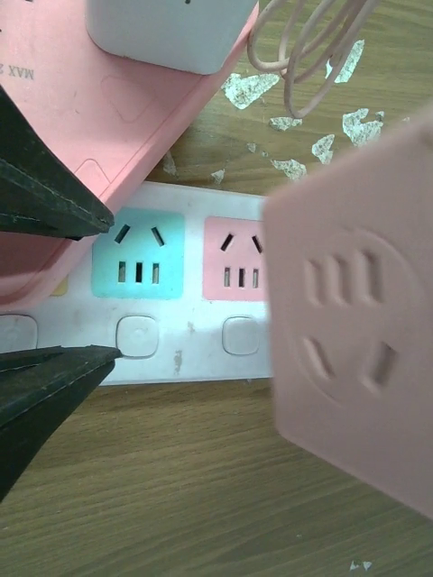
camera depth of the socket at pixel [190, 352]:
5 inches
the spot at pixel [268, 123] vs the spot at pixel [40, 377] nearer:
the spot at pixel [40, 377]
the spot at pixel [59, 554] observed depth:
6 inches
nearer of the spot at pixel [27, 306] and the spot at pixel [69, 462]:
the spot at pixel [27, 306]
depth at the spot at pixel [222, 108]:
7 inches
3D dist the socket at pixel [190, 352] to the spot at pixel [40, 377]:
3 inches
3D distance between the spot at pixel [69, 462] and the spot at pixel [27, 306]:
3 inches
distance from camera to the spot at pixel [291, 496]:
7 inches
